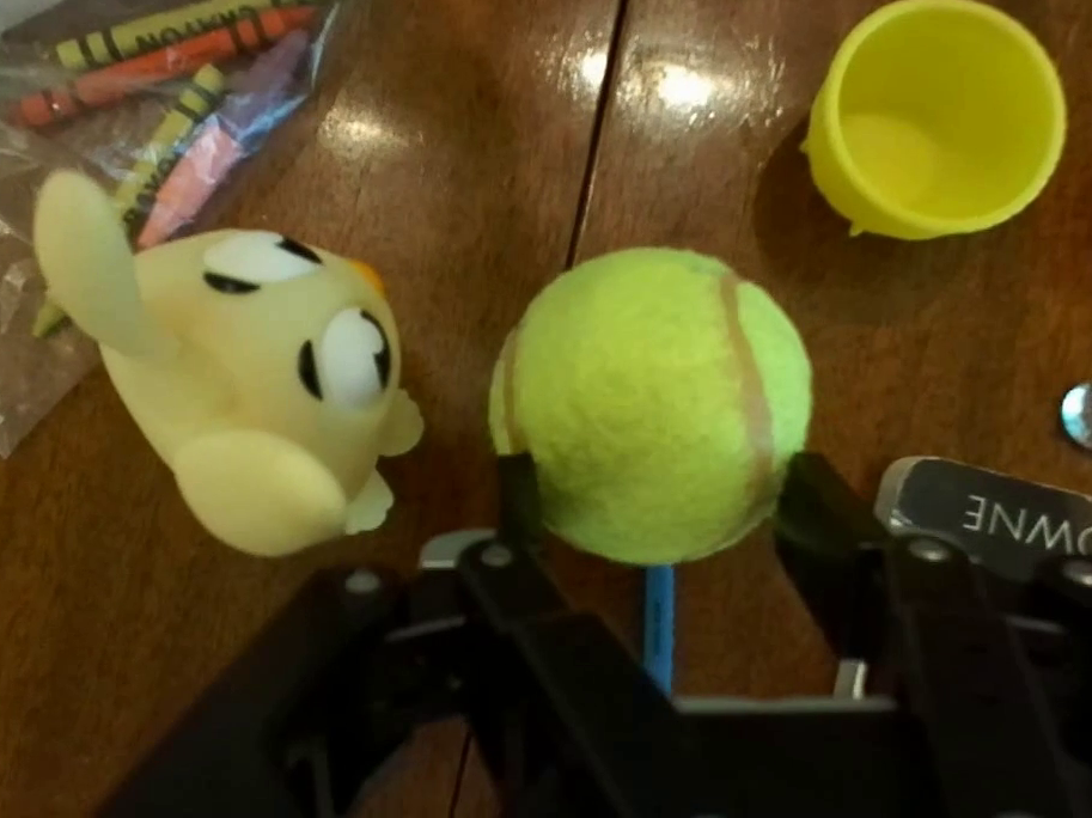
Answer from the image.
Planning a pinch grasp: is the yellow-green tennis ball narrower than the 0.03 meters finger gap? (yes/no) no
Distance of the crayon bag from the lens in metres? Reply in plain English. In camera coordinates, the crayon bag has a depth of 0.231 meters.
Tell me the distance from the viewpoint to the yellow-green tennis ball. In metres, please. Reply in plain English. Relative to the camera, the yellow-green tennis ball sits at a depth of 0.146 meters.
